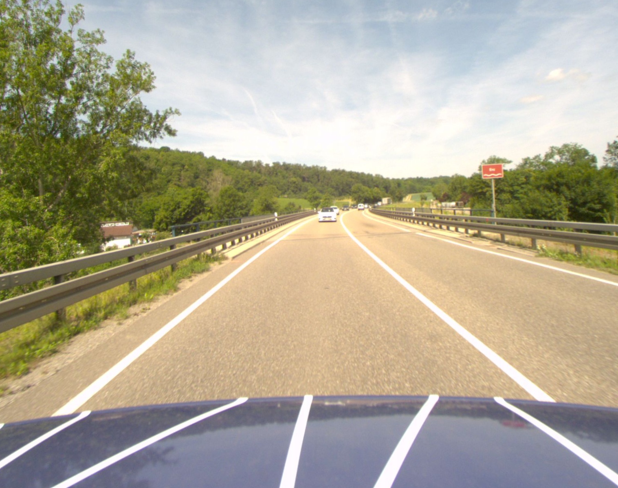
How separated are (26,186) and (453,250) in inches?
1071

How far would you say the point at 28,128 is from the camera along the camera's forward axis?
24774 millimetres

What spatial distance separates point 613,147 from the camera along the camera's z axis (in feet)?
164

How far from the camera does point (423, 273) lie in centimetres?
882

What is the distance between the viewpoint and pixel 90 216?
2663 cm

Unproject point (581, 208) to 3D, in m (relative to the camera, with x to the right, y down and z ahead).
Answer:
(30.05, -3.96, 40.78)

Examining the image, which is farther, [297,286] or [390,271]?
[390,271]

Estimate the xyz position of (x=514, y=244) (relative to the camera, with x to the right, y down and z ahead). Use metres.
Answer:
(7.45, -0.01, 13.52)

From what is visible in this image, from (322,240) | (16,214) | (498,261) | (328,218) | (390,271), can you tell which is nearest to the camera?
(390,271)

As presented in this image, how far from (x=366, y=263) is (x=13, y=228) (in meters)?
20.5

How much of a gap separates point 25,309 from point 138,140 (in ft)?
83.1

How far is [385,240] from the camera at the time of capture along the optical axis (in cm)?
1734

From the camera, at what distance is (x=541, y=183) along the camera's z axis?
4399 cm

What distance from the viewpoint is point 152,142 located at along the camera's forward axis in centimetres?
2718

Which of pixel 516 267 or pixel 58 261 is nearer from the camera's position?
pixel 516 267

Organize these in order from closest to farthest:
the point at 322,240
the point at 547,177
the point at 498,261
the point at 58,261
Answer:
the point at 498,261
the point at 322,240
the point at 58,261
the point at 547,177

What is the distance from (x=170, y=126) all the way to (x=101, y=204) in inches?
347

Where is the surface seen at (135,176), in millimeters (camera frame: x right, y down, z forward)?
(-13889, -5410, 29158)

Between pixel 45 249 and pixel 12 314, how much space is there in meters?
20.2

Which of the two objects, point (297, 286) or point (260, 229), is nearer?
point (297, 286)

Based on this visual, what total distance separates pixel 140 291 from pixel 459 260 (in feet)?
27.3

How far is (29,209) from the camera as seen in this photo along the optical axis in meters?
22.5

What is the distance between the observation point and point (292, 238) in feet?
65.7
